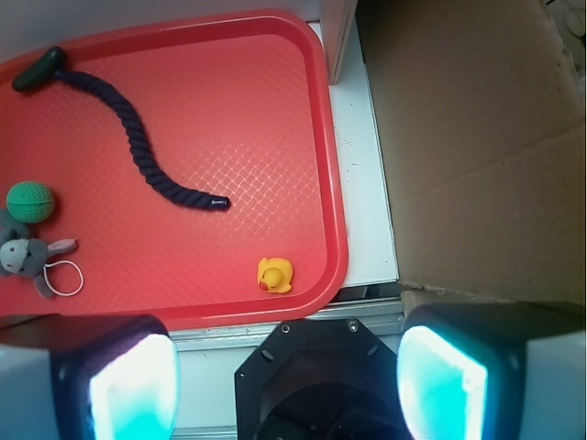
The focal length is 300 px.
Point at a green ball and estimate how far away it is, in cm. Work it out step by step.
Location: (30, 200)
Edges: (30, 181), (30, 224)
Size in the image = 224 - 181 = 43 px
Physical size ≈ 4.1 cm
Depth = focal length × physical size / size in the image = 300 × 4.1 / 43 = 28.6 cm
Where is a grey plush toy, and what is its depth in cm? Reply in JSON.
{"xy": [27, 257], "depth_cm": 26.6}
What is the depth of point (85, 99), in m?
0.308
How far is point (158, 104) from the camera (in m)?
0.305
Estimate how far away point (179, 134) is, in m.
0.302
